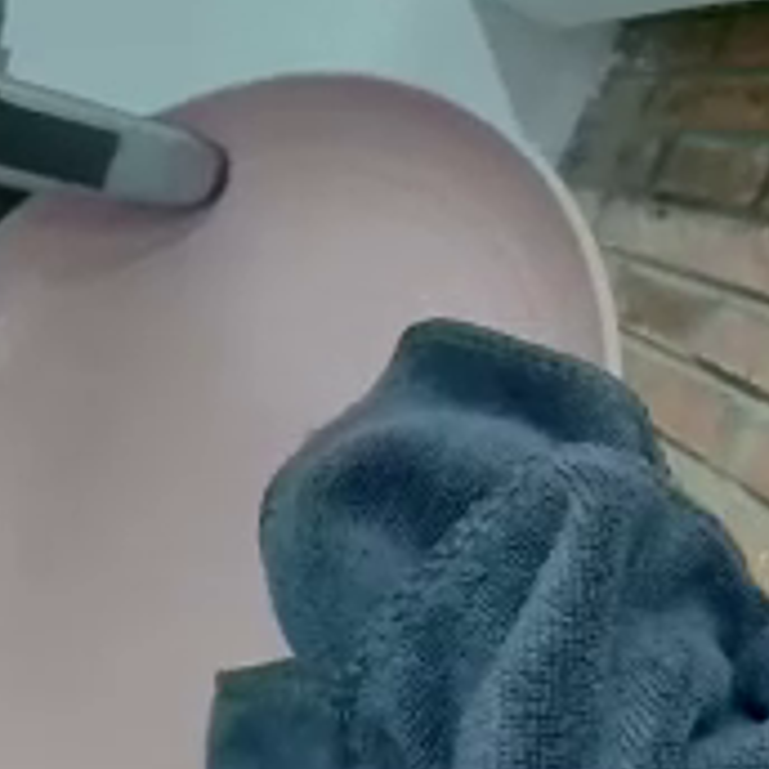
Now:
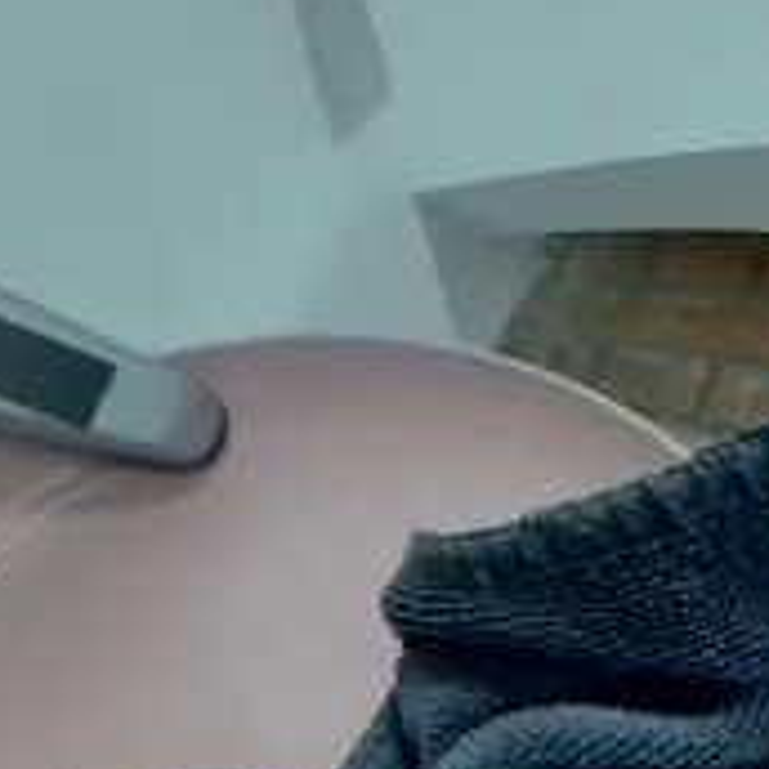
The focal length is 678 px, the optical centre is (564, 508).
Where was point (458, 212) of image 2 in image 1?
[518, 9]
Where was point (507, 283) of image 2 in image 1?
[573, 80]
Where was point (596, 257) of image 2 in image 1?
[666, 46]
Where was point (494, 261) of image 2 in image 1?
[558, 57]
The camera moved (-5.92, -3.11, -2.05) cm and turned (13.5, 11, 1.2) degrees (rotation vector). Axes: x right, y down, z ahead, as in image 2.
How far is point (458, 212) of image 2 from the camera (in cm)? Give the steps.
Same point in image 1: (518, 9)
Lens distortion: too large to triangulate
Depth by eye ≈ 65.4 cm
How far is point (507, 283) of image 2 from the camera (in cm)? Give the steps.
Same point in image 1: (573, 80)
Lens distortion: too large to triangulate
Depth by eye ≈ 71.3 cm
